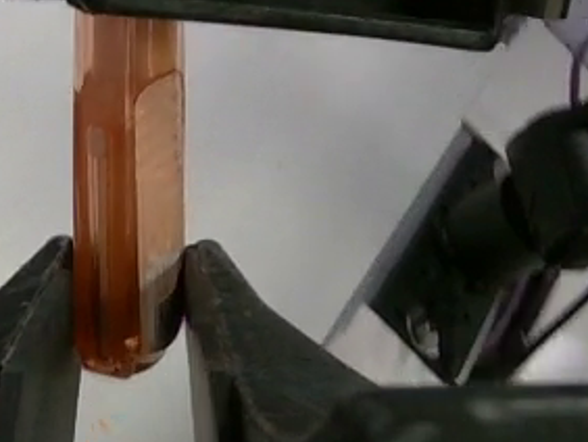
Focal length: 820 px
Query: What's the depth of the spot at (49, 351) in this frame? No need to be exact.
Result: 11 centimeters.
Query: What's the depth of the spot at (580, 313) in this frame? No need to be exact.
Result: 64 centimeters.
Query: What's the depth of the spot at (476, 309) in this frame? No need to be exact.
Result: 57 centimeters.
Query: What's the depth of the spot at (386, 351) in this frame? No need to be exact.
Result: 51 centimeters.
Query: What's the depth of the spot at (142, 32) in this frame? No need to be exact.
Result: 12 centimeters.
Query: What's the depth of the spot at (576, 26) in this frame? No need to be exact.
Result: 77 centimeters.
